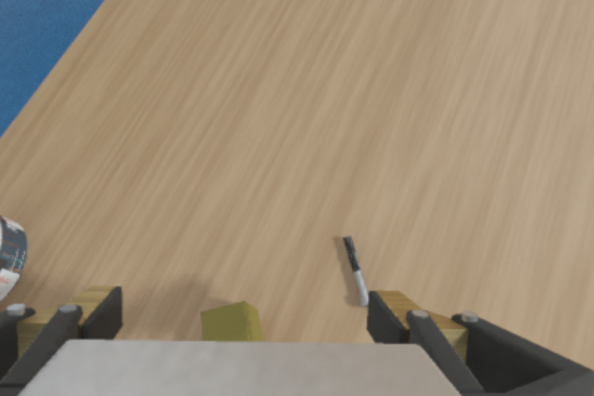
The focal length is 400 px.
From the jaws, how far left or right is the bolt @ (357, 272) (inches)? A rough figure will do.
right 3
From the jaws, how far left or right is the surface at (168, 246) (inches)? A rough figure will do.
left 2
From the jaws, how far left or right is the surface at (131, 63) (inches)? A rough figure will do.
left 5
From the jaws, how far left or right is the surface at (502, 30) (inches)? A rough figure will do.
right 7
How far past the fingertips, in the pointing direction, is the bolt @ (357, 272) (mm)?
94
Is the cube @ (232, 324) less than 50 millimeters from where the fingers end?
No.
